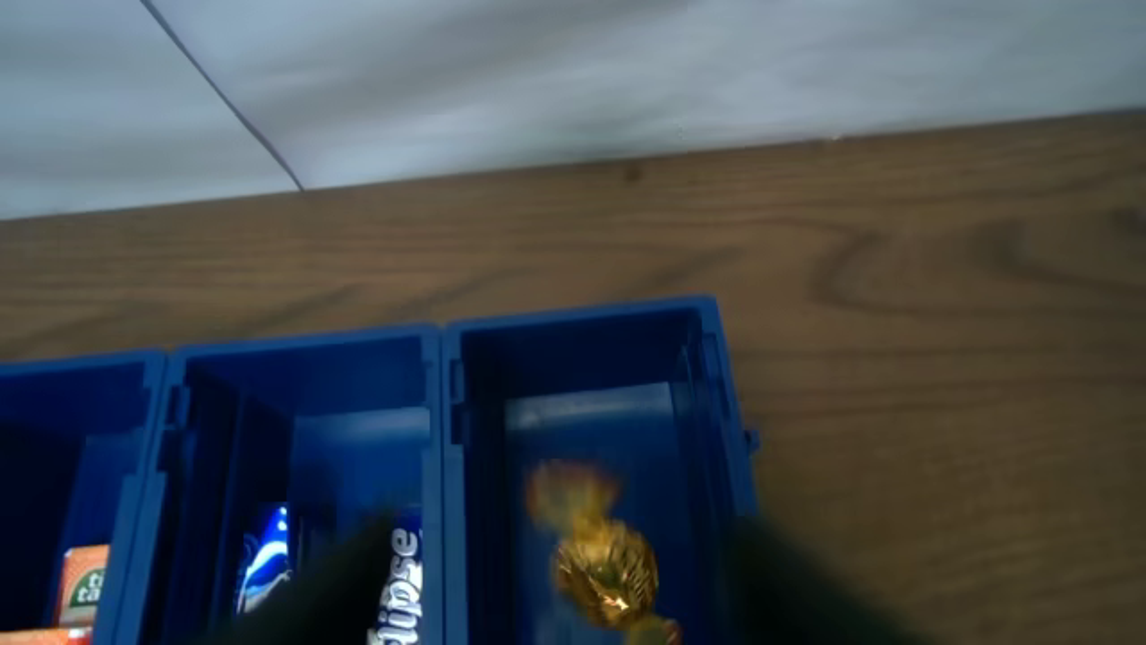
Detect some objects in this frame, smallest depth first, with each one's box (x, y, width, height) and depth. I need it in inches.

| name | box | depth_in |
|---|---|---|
| blue plastic bin | [0, 351, 165, 294] | 10.5 |
| blue plastic bin | [133, 326, 311, 319] | 10.8 |
| blue plastic bin | [442, 297, 314, 348] | 10.8 |

